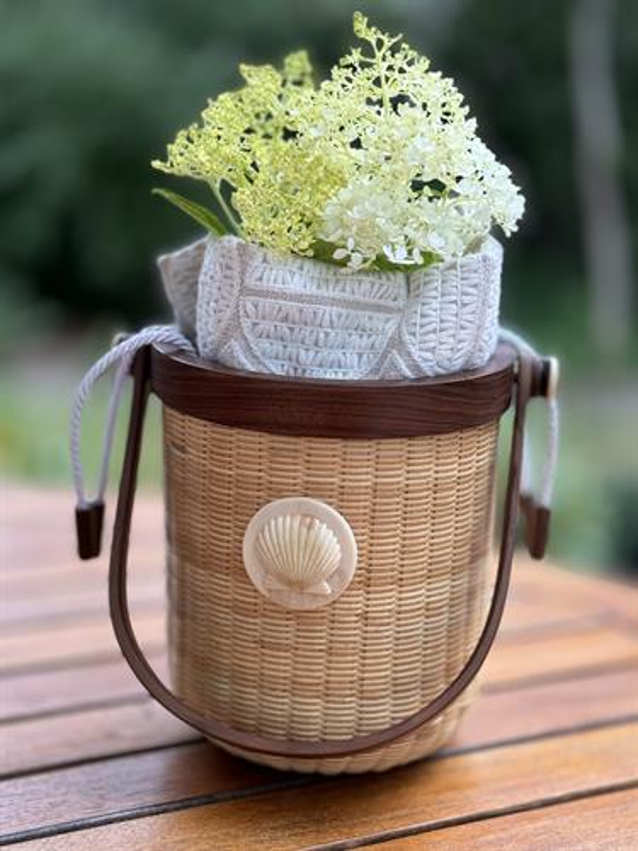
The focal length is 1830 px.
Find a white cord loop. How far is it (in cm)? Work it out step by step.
Position in the image: (116, 395)
Opposite edges: (77, 506), (152, 325)
Span in pixels = √((152 - 77)² + (506 - 325)²) = 196 px
True span ≈ 8.9 cm
Distance = focal length × true span / span in pixels = 1830 × 8.9 / 196 = 83.1 cm
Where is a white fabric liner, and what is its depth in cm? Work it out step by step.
Position in the image: (332, 312)
Opposite edges: (169, 298), (495, 322)
Span in pixels = √((495 - 169)² + (322 - 298)²) = 327 px
True span ≈ 14.4 cm
Distance = focal length × true span / span in pixels = 1830 × 14.4 / 327 = 80.6 cm
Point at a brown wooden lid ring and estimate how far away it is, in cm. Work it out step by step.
Position in the image: (334, 399)
Opposite edges: (153, 392), (507, 405)
Span in pixels = √((507 - 153)² + (405 - 392)²) = 354 px
True span ≈ 15.3 cm
Distance = focal length × true span / span in pixels = 1830 × 15.3 / 354 = 79.1 cm
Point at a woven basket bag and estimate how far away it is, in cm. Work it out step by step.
Position in the image: (327, 554)
Opposite edges: (269, 765), (375, 383)
Span in pixels = √((375 - 269)² + (765 - 383)²) = 396 px
True span ≈ 17.6 cm
Distance = focal length × true span / span in pixels = 1830 × 17.6 / 396 = 81.3 cm
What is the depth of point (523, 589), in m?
1.143
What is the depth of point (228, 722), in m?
0.844
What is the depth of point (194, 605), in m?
0.847
